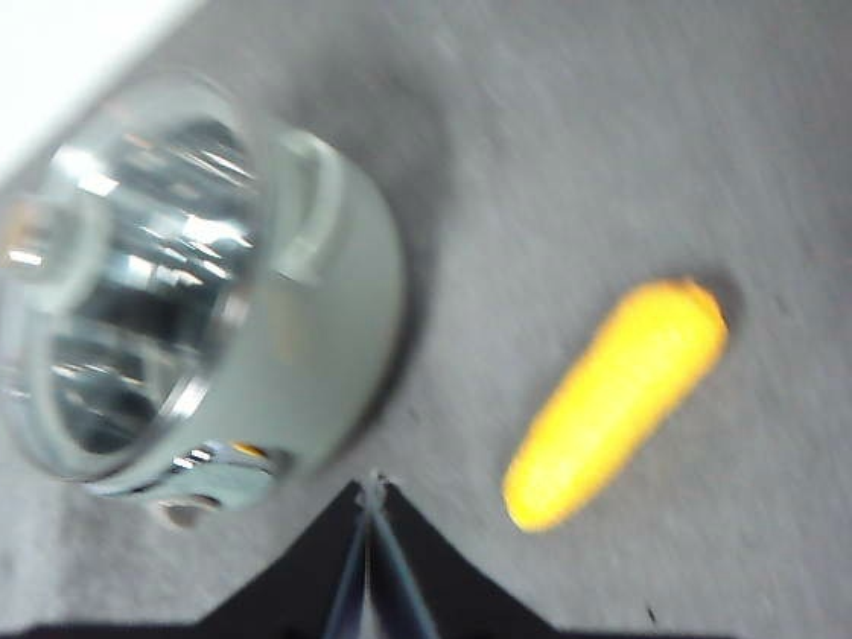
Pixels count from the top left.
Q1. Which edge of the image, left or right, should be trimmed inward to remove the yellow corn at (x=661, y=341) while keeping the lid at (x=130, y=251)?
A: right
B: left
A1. A: right

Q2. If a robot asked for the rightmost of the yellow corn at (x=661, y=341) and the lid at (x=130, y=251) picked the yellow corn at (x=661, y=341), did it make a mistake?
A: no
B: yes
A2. A: no

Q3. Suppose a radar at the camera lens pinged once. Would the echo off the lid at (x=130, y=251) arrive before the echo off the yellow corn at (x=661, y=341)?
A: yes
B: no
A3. B: no

